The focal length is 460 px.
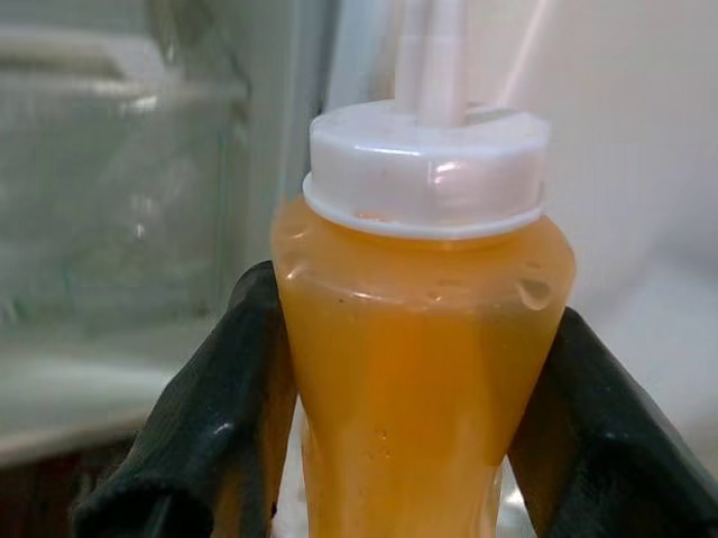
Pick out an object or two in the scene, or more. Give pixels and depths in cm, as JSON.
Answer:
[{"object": "orange juice bottle", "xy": [421, 337], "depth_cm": 5.9}]

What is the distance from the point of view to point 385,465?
7.3 centimetres

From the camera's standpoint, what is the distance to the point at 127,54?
0.25 meters

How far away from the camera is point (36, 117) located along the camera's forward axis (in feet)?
0.84

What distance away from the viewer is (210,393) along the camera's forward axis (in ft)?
0.19

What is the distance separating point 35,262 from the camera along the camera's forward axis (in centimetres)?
32.1

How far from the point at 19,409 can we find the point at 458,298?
36.1cm

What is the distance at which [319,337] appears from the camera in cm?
6.4

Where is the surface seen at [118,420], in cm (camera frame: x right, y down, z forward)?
(-17.2, 11.2, 32.4)

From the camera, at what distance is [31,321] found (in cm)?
34.6

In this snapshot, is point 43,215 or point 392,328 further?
point 43,215

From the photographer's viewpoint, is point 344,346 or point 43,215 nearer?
point 344,346

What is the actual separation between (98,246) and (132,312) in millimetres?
67

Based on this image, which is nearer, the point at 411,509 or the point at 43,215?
the point at 411,509

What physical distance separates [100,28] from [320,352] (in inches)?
9.98

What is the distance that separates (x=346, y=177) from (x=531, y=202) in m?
0.03

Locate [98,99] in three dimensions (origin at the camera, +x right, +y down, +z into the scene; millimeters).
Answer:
(-150, -96, 260)

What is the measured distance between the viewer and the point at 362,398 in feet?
0.22
